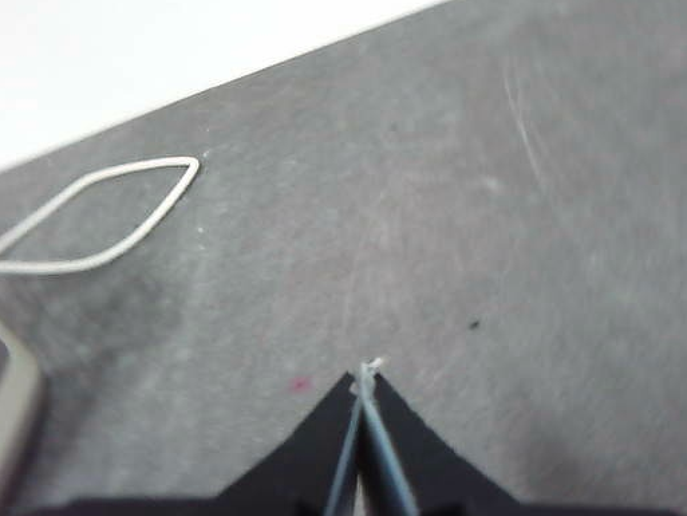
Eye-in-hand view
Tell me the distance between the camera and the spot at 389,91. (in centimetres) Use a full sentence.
From where the picture was taken, the spot at 389,91 is about 54.2 centimetres away.
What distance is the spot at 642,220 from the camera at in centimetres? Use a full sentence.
Measured from the camera, the spot at 642,220 is 29.9 centimetres away.
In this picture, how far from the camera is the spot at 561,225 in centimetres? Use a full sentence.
The image puts the spot at 561,225 at a depth of 31.8 centimetres.
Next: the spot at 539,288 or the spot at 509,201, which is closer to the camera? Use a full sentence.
Between the spot at 509,201 and the spot at 539,288, the nearer to the camera turns out to be the spot at 539,288.
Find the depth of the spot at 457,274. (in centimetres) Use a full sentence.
Seen from the camera, the spot at 457,274 lies at a depth of 31.8 centimetres.
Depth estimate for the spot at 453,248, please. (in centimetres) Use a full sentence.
From the viewpoint of this photo, the spot at 453,248 is 33.6 centimetres away.
